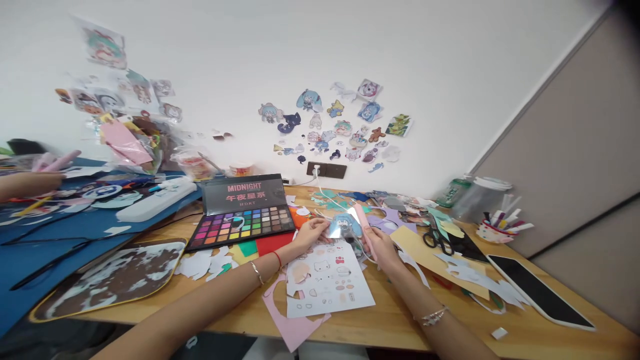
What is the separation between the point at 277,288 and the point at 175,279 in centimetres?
19.7

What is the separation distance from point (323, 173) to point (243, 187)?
336 millimetres

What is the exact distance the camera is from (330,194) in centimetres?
71.0

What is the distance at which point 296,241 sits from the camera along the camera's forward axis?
360 mm

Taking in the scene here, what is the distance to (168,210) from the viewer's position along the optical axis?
1.413ft

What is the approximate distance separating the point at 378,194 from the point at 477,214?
36.6 cm

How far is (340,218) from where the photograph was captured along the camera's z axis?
1.375ft

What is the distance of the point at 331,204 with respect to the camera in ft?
2.045

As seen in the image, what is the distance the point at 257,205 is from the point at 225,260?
0.209 metres

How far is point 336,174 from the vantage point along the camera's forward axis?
2.348ft

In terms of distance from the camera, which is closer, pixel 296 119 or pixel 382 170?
pixel 296 119

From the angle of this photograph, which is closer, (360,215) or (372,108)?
(360,215)

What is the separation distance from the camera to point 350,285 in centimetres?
30.7

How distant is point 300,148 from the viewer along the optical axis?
0.662 m

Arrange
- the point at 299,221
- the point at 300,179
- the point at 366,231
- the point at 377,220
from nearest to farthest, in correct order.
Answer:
1. the point at 366,231
2. the point at 299,221
3. the point at 377,220
4. the point at 300,179

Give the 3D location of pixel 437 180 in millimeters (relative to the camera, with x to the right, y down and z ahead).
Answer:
(526, -2, 705)

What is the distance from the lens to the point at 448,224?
0.566 m

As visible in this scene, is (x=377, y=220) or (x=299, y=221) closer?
(x=299, y=221)

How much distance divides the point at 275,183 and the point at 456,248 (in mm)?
739

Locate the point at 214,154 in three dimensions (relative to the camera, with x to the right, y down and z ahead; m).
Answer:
(-0.428, -0.140, 0.641)

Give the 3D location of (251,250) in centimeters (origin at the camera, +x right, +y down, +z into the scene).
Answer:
(-16.2, 21.9, 37.2)

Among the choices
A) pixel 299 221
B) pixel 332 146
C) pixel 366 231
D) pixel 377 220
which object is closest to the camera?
pixel 366 231

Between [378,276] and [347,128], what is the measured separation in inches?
23.70
